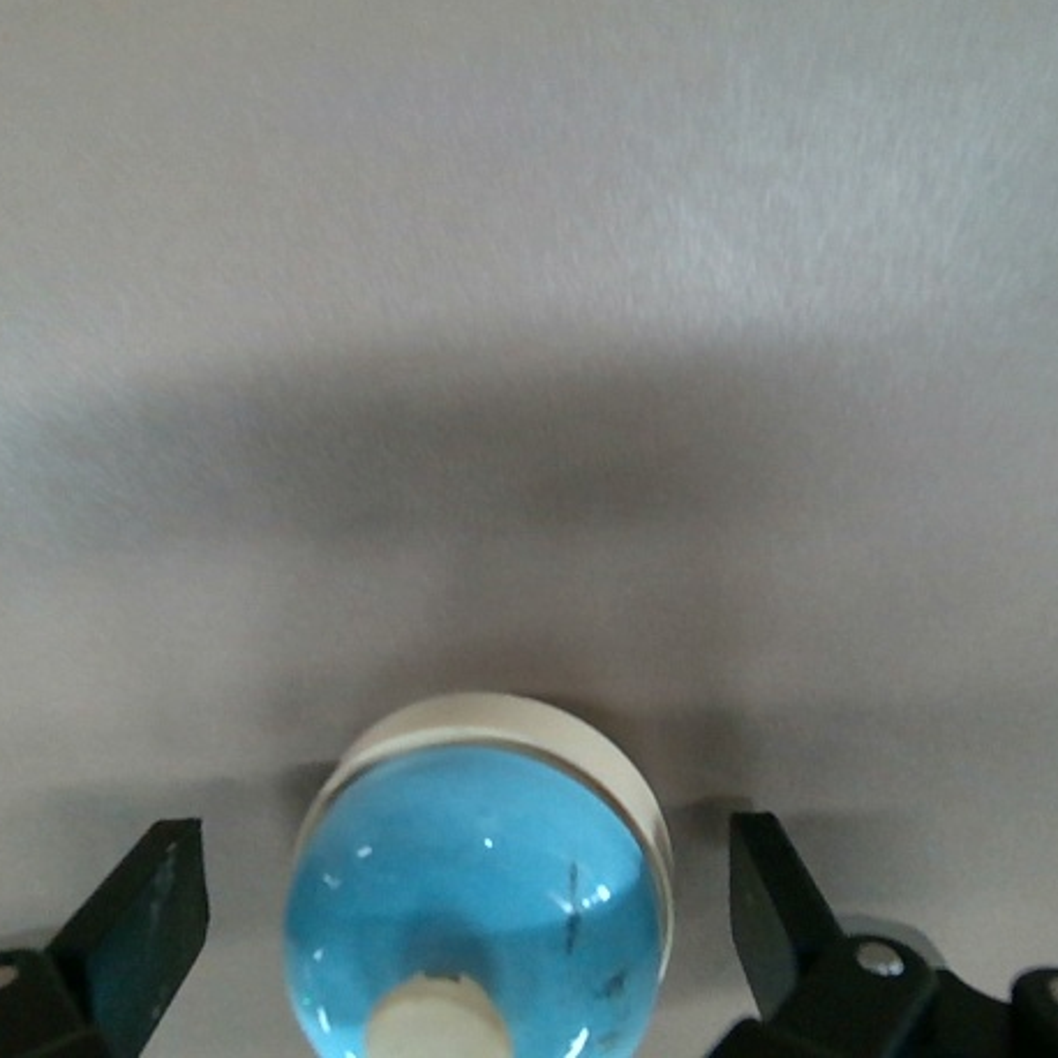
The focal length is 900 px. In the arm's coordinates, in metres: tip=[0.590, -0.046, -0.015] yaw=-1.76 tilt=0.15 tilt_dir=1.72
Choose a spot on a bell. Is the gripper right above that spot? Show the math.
Bell: at (474, 885)
Going straight down, the gripper lands at: (466, 832)
Error right in the picture ≈ 0.009 m
Error up in the picture ≈ 0.015 m (measured parallel to the ground, though from here the point appears below the landing spot)
Picture right, in the arm's axes = (cos(yaw), sin(yaw)) = (cos(-1.76), sin(-1.76)) = (-0.188, -0.982)
Picture up, in the arm's axes = (-sin(yaw), cos(yaw)) = (0.982, -0.188)
Move = error right × picture right + error up × picture up = 0.009 × (-0.188, -0.982) + 0.015 × (0.982, -0.188) = (0.013, -0.012) m
Goal = tip + move = (0.590, -0.046) + (0.013, -0.012) = (0.603, -0.058) m
Length of the move = √(0.013² + (-0.012)²) = 0.018 m
Lined up (within 0.02 m)? 0.018 < 0.02, so yes
